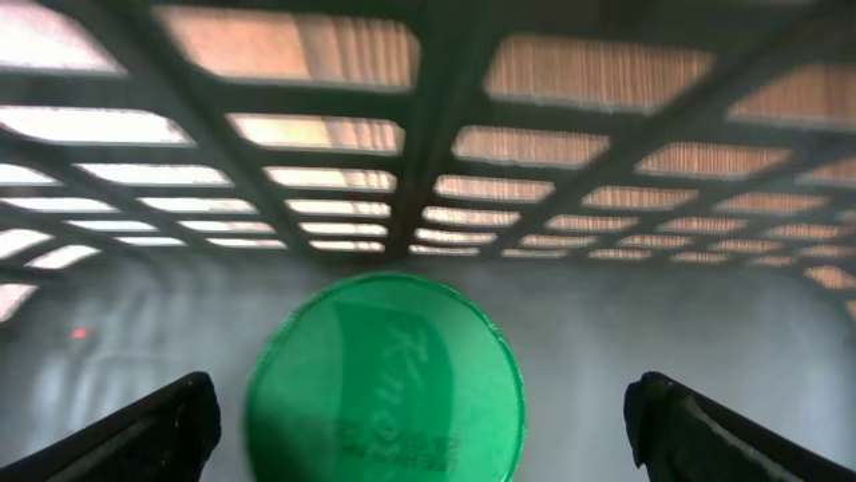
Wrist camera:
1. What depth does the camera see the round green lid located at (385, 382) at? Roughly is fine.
11 cm
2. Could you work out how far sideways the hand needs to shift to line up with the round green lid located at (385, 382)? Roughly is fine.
left by 1 cm
